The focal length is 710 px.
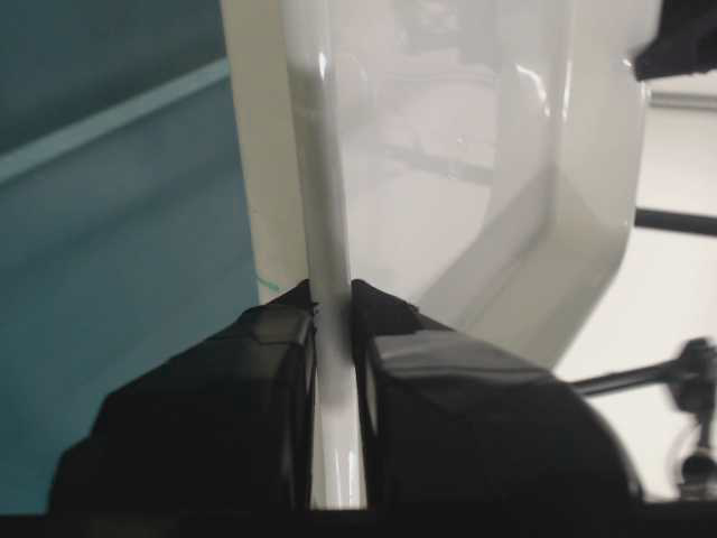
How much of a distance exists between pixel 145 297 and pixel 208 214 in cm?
8.8

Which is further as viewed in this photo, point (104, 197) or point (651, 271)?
point (651, 271)

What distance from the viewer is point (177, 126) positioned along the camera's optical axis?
1.659 feet

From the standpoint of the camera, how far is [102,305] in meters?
0.46

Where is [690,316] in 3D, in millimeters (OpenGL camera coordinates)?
(733, -110, -1505)

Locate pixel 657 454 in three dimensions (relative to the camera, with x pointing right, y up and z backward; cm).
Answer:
(64.3, -39.1, -146.1)

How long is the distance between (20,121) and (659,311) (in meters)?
1.45

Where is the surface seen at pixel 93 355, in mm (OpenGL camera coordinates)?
(-165, -60, -467)

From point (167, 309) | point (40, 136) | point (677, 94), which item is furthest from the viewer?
point (677, 94)

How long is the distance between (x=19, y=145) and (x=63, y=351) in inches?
5.19

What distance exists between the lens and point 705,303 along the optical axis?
148.5 centimetres

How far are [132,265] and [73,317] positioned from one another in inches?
2.25

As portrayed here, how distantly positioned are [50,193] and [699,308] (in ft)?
4.67

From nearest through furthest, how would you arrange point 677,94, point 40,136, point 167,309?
point 40,136, point 167,309, point 677,94

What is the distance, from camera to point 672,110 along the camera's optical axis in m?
1.35

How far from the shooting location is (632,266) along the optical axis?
1555mm

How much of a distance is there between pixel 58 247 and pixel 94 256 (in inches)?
1.03

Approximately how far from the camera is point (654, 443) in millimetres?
1454

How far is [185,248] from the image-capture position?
0.54 meters

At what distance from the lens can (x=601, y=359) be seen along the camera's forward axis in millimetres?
1619

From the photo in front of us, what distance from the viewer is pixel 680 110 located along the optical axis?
1345mm

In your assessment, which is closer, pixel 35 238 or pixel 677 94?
pixel 35 238

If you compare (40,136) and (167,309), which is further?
(167,309)
